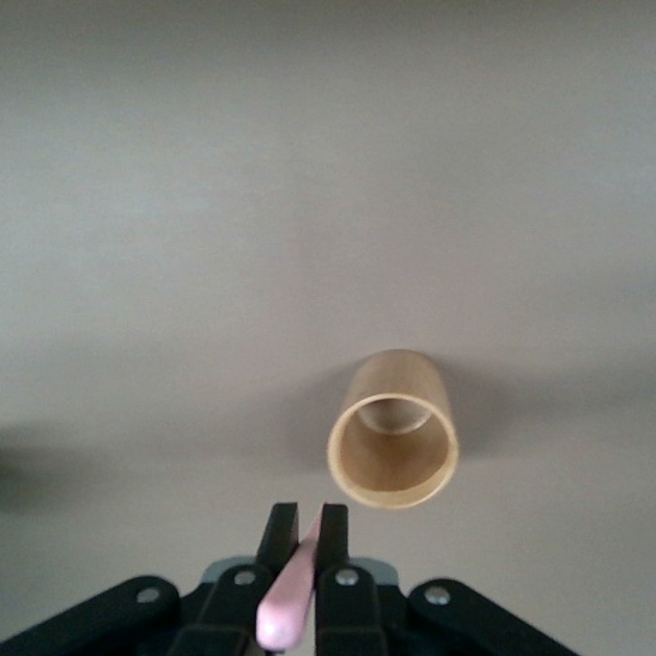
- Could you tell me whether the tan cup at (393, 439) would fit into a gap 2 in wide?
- No
